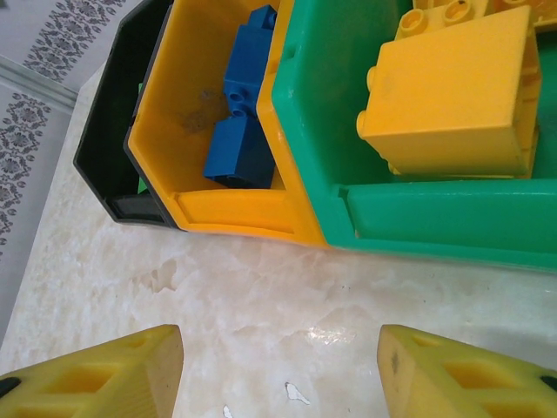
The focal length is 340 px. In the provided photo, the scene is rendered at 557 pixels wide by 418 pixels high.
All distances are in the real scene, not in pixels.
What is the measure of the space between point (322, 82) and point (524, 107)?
0.061 metres

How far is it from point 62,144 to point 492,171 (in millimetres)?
863

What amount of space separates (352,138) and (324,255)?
75mm

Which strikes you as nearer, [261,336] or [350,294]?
[350,294]

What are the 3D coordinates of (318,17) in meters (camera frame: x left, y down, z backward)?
(-0.013, -0.066, -0.115)

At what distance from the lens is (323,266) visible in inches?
7.17

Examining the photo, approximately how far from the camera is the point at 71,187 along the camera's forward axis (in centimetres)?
57.3

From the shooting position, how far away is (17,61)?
0.689 m

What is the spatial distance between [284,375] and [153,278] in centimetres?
16.8

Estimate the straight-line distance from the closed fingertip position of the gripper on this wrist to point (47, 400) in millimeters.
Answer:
54

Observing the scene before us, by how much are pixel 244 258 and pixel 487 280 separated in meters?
0.142

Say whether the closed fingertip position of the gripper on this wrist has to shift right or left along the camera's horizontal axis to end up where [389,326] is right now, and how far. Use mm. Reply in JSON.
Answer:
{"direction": "right", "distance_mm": 28}

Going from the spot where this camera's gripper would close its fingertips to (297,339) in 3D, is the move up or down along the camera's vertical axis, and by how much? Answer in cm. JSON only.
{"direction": "down", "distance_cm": 3.1}

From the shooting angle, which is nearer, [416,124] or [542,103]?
[416,124]

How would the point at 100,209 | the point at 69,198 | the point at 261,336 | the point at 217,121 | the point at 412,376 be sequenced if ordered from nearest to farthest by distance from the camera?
the point at 412,376
the point at 261,336
the point at 217,121
the point at 100,209
the point at 69,198

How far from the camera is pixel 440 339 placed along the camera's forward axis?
0.080 metres

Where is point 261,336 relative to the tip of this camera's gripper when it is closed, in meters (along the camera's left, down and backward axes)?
(0.010, 0.036, -0.104)

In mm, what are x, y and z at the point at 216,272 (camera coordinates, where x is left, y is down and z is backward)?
(44, 42, -243)

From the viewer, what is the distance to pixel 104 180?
29.7 centimetres

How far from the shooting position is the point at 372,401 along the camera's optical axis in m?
0.145

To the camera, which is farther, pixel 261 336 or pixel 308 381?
pixel 261 336

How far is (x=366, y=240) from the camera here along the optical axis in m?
0.127

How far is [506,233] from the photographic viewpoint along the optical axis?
3.79 inches

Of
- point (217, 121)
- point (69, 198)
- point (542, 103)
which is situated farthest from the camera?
point (69, 198)

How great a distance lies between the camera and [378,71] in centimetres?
10.4

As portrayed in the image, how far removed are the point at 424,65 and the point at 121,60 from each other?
0.959ft

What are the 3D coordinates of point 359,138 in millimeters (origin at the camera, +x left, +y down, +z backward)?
(-31, -28, -132)
